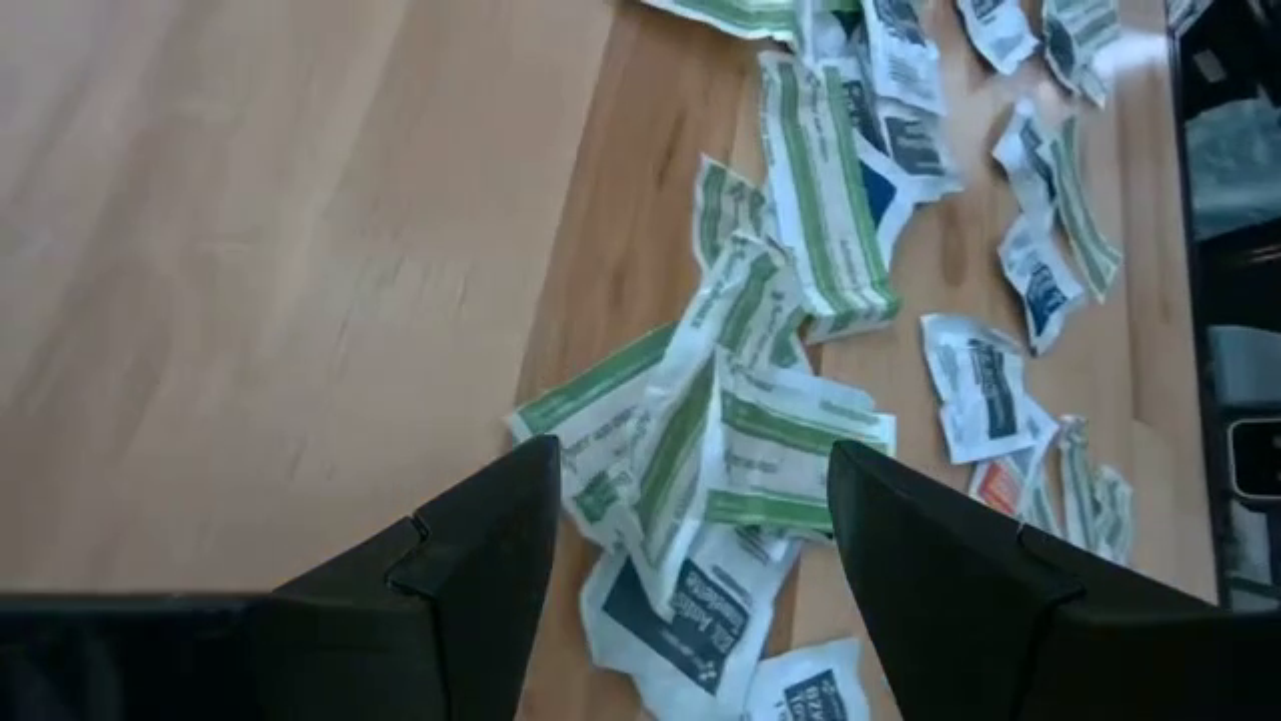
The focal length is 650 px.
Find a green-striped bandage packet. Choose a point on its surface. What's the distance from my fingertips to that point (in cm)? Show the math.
Where the fingertips would meet: at (704, 478), depth ≈ 11.0 cm
Green-striped bandage packet: at (807, 133), depth ≈ 19.3 cm
Ahead = object depth - fingertip depth = 19.3 - 11.0 = 8.3 cm
Right of the fingertips ≈ 3.9 cm
Down from the fingertips ≈ -8.8 cm
Straight-line distance = √(ahead² + right² + down²) = √(8.3² + 3.9² + (-8.8)²) = 12.7 cm
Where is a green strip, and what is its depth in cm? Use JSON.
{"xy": [567, 399], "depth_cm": 13.7}
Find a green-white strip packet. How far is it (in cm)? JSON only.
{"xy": [1095, 253], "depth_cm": 31.2}
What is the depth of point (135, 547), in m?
0.09
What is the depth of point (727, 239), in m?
0.16
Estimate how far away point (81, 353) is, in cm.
9.4
